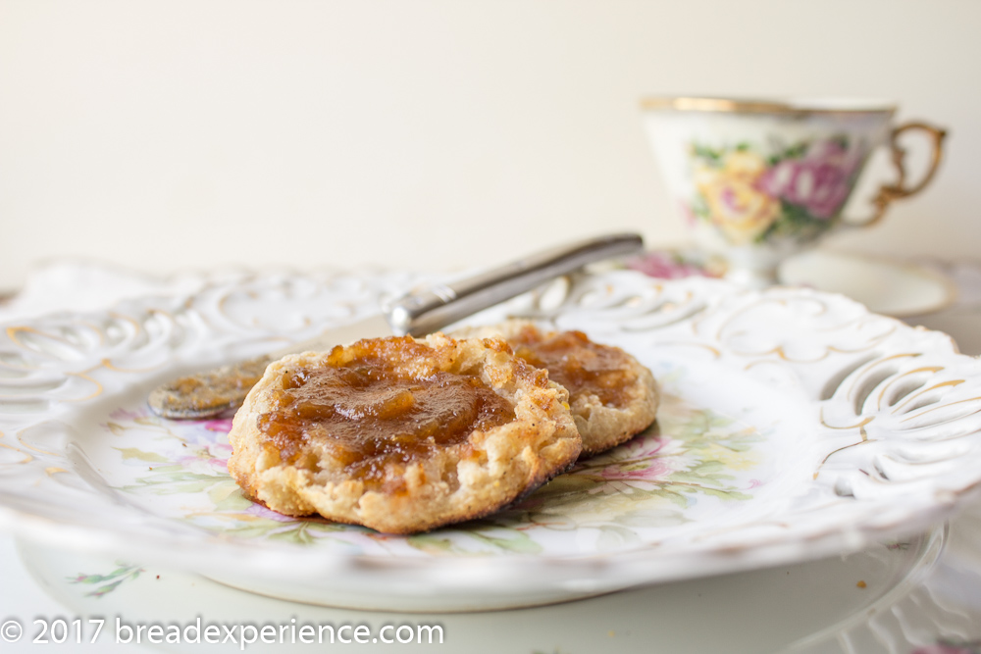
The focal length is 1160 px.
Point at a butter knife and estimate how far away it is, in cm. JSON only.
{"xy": [390, 324], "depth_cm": 33.7}
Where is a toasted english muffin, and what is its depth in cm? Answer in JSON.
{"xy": [402, 433], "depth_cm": 25.4}
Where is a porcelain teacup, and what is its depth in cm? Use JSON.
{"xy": [774, 171], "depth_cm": 41.7}
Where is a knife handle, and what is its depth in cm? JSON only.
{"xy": [498, 284], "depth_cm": 35.4}
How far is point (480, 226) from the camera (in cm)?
57.2
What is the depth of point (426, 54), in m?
0.537
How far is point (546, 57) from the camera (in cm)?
53.5
